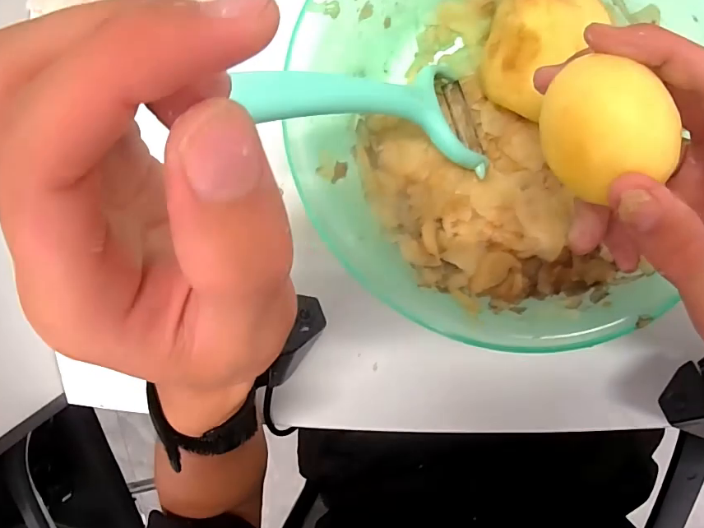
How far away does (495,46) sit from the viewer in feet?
0.745

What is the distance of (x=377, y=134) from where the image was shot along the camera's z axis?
0.932 feet

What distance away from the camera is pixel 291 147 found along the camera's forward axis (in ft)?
0.762

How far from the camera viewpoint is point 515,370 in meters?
0.306

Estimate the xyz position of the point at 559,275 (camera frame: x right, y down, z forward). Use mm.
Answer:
(106, 5, 243)

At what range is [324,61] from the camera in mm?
233

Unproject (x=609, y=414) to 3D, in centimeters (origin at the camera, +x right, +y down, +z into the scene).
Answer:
(17.7, 10.2, 30.4)

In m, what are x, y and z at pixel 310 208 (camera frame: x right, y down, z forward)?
(-0.019, -0.026, 0.232)

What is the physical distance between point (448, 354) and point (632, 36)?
0.744ft

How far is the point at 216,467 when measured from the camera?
0.970 ft

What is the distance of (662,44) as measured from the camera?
0.127 metres

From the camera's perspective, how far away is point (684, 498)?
1.259 feet

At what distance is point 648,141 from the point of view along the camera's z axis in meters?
0.132
